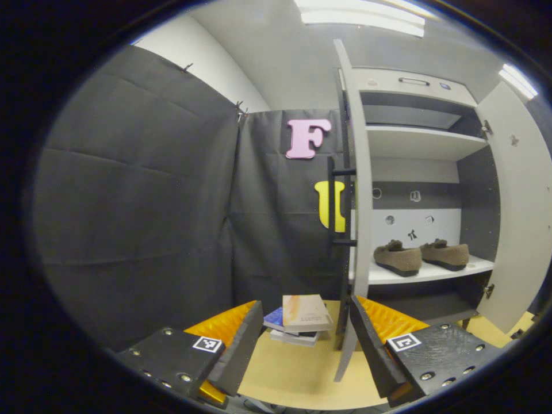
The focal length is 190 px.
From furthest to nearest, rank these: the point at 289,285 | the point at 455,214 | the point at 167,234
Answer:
the point at 289,285
the point at 167,234
the point at 455,214

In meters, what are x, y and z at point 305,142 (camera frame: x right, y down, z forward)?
(0.194, -0.508, 1.185)

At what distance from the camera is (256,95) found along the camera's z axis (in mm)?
2436

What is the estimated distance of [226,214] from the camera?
3.887 ft

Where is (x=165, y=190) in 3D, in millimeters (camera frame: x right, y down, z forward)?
(-540, -90, 780)

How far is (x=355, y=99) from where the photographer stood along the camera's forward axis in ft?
0.641

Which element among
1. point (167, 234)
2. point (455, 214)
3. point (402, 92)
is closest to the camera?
point (402, 92)

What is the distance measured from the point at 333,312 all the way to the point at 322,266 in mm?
345

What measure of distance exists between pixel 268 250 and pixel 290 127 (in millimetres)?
969

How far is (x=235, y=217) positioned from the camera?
3.868 ft

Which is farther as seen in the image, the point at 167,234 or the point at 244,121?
the point at 244,121

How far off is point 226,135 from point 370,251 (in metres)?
1.296

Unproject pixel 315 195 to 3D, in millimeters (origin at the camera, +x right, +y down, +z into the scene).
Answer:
(245, -83, 1110)

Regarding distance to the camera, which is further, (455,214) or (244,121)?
(244,121)

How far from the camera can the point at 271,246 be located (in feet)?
3.671

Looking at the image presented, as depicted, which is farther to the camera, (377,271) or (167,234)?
(167,234)

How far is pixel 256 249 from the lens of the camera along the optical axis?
3.708 ft

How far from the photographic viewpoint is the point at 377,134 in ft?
1.525

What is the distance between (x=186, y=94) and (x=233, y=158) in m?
0.634

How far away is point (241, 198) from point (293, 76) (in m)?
2.445

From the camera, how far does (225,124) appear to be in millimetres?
1184

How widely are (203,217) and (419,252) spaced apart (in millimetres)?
1019

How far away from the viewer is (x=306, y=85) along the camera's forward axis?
7.669 ft
